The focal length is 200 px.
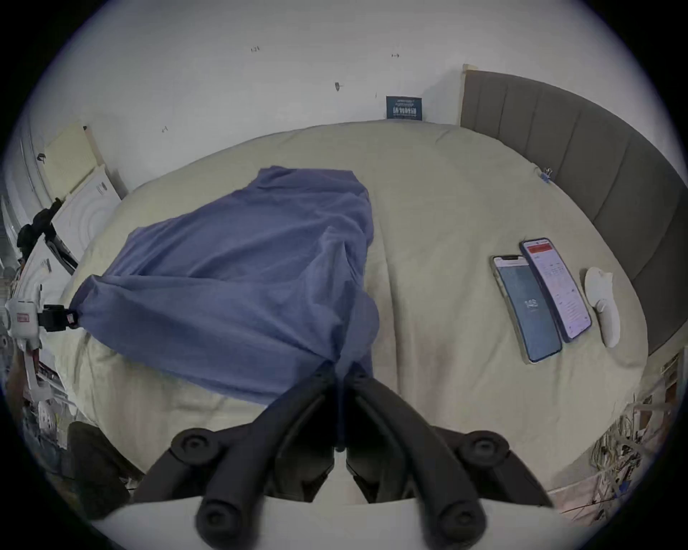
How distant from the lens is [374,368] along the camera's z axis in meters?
0.17

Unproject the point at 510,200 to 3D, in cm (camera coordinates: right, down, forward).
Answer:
(31.2, -14.0, 28.1)

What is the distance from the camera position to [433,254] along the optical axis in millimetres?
234

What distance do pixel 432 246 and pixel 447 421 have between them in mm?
197

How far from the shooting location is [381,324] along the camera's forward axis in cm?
19.0

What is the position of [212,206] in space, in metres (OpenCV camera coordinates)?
(-0.236, -0.123, 0.304)

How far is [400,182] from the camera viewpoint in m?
0.33

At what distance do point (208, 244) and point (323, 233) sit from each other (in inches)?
6.93

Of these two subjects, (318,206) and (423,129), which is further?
(423,129)

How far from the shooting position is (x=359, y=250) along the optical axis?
22.6cm

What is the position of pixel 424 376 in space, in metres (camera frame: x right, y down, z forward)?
(0.071, 0.089, 0.157)

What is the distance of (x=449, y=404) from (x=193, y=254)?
1.196ft

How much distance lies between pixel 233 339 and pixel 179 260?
0.592 ft

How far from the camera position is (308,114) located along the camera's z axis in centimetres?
75.1

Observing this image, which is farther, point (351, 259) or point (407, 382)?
point (351, 259)

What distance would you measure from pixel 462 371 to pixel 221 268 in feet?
0.96

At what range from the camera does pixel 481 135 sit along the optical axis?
0.52 meters

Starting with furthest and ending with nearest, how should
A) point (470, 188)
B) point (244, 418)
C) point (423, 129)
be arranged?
point (423, 129) → point (470, 188) → point (244, 418)

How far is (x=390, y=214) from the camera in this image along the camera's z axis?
28.1cm

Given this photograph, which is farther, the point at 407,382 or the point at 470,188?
the point at 470,188

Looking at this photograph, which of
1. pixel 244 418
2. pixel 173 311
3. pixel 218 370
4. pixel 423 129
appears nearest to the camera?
pixel 244 418

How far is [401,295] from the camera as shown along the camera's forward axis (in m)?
0.21

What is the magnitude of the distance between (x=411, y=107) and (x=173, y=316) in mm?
1141
